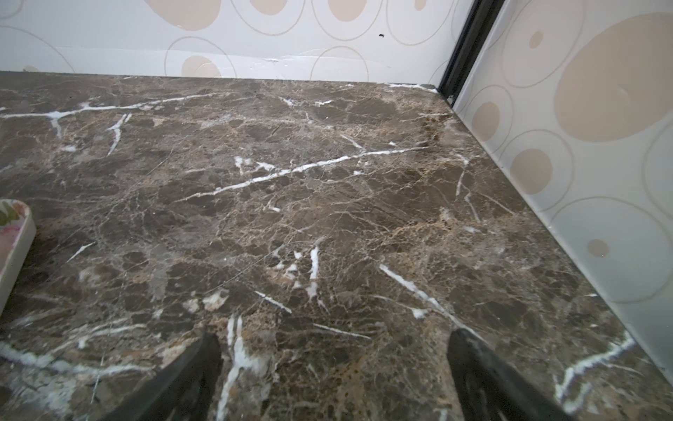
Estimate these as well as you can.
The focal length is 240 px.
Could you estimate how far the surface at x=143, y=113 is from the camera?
Approx. 27.7 centimeters
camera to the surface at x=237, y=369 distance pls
Approx. 14.1 centimeters
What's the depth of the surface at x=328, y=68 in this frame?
Approx. 39.9 centimeters
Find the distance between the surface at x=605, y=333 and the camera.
Approx. 17.6 centimeters
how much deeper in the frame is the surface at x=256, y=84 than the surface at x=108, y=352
Approx. 20.7 centimeters
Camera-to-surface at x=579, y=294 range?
Approx. 19.3 centimeters
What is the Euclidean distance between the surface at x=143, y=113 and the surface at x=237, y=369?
Approx. 29.0 centimeters
